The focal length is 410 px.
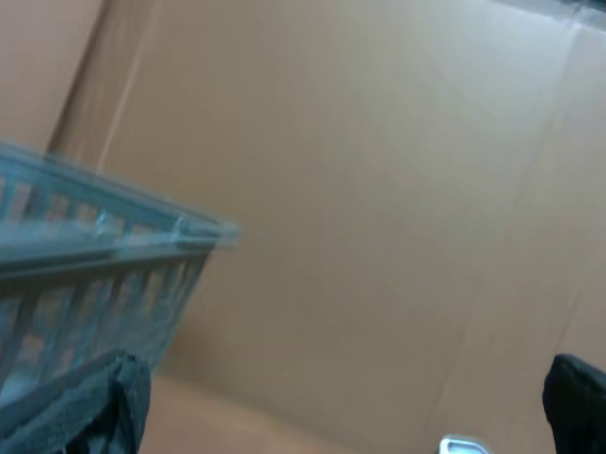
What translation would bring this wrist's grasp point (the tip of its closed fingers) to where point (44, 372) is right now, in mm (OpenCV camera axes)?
(-153, 48, 148)

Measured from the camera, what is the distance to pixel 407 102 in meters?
0.63

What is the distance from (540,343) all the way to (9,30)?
2.899 feet

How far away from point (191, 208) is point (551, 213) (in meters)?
0.56

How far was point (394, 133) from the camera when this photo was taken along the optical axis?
2.064ft

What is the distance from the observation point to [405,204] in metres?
0.62

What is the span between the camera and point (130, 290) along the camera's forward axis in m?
0.30

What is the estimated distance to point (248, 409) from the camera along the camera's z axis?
65.2cm

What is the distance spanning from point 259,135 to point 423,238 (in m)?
0.31

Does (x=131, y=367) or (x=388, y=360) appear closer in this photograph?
(x=131, y=367)

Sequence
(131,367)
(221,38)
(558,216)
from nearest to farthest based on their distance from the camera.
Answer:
1. (131,367)
2. (558,216)
3. (221,38)

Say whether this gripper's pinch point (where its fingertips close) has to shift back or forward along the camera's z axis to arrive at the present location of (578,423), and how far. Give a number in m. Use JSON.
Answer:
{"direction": "back", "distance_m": 0.017}

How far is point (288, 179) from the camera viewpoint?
659 millimetres

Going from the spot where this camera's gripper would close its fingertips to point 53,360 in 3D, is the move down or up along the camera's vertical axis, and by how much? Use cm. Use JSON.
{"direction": "down", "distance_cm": 4.2}

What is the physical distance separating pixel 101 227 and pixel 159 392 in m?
0.28

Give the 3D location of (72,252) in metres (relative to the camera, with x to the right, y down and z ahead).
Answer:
(-0.118, 0.013, 0.221)

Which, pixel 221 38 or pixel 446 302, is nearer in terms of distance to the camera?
pixel 446 302

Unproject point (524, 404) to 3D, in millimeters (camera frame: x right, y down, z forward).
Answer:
(337, 270, 591)

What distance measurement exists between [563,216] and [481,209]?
0.402 feet

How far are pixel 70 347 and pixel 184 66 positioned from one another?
1.823ft

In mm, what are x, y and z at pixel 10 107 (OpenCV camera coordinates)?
(-433, -178, 647)

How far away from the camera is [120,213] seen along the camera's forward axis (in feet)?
1.54

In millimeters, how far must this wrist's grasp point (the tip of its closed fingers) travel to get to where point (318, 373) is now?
587

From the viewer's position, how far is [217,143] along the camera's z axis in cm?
68.2

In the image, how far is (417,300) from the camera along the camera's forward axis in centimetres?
62.0

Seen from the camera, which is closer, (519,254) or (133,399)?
(133,399)

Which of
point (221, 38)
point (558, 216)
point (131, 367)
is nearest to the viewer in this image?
point (131, 367)
